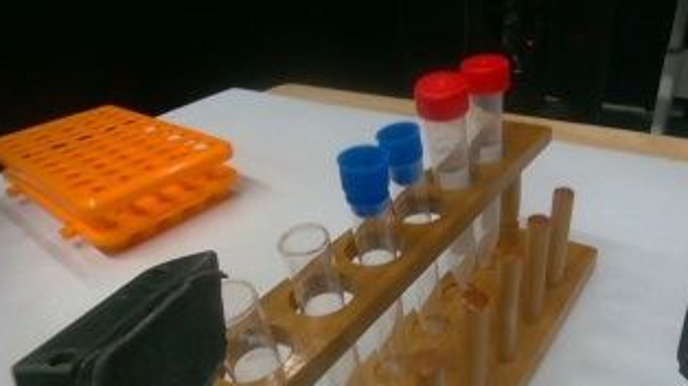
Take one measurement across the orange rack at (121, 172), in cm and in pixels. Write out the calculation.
Actual size ~ 17.0 cm
Opposite edges: (35, 200), (224, 141)
Size in the image = sqrt((224 - 35)**2 + (200 - 141)**2) = 198 px
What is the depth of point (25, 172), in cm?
38.5
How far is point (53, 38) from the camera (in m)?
0.853
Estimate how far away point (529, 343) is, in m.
0.221
